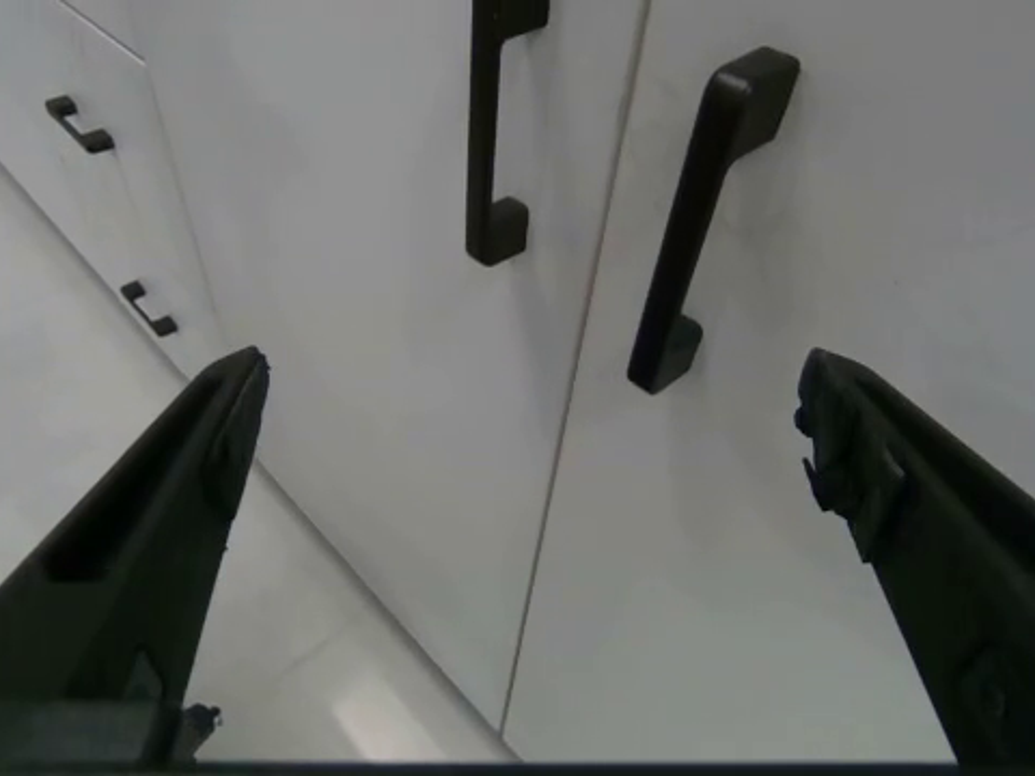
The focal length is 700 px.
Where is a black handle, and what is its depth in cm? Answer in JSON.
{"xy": [749, 85], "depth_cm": 14.7}
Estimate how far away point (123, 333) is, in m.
1.005
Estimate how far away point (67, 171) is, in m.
0.830
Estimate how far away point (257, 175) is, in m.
0.434
